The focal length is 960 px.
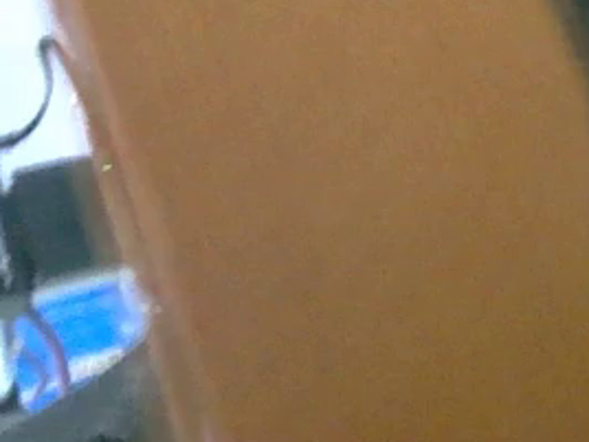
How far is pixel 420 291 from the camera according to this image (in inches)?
2.53

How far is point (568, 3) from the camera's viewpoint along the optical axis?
106mm

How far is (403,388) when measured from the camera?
0.204 feet

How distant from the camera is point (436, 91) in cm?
6.8

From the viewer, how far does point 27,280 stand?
18.52 inches
